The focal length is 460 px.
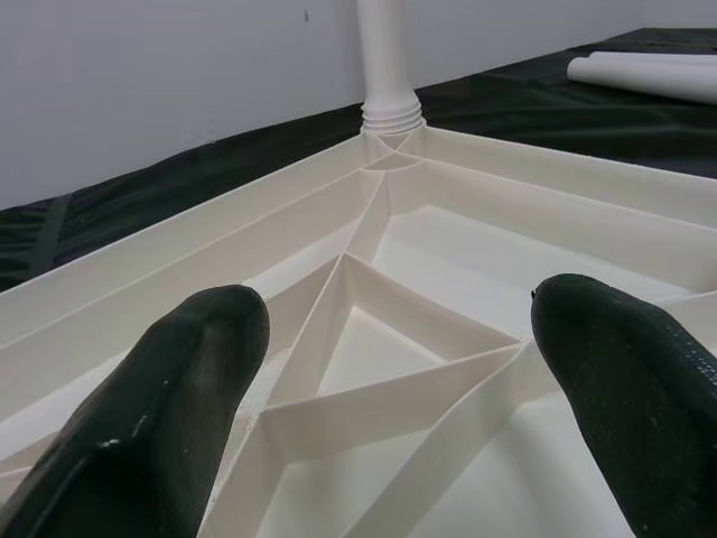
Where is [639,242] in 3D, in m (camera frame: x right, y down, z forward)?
(0.151, -0.014, 0.248)

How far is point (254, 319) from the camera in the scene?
0.314ft

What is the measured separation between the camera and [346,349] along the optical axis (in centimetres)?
23.0

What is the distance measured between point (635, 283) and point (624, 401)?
19.2cm

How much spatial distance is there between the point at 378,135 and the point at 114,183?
284 mm

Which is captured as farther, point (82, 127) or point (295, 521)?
point (82, 127)

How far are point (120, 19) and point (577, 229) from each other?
1.414 ft

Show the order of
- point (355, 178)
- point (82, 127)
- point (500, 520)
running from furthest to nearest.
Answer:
point (82, 127) > point (355, 178) > point (500, 520)

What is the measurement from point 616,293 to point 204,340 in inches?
2.83

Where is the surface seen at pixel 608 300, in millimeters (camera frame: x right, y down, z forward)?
(43, 6, 79)

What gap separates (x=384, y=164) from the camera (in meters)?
0.347

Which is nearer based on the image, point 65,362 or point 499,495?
point 499,495

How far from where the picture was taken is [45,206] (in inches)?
17.78

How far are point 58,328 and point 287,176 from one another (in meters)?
0.165

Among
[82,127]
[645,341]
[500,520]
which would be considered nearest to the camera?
[645,341]

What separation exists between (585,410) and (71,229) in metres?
0.450

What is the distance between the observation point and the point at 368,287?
23.8cm

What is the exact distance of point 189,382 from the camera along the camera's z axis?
66mm

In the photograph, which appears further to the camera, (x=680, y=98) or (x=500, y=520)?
(x=680, y=98)

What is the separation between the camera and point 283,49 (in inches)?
19.16

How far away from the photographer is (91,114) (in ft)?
1.447

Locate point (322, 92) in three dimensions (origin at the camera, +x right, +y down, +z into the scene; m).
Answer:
(-0.047, -0.202, 0.525)

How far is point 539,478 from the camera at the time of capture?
0.160 meters
